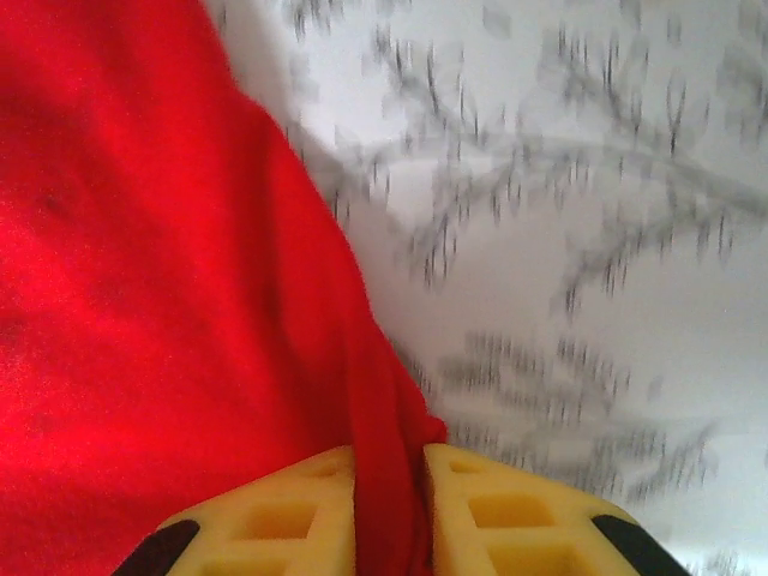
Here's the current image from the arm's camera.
<question>From the tips of the fingers, how far is it to the red cloth at [145, 300]? Answer in a sentence.</question>
<answer>That's about 5.8 centimetres.</answer>
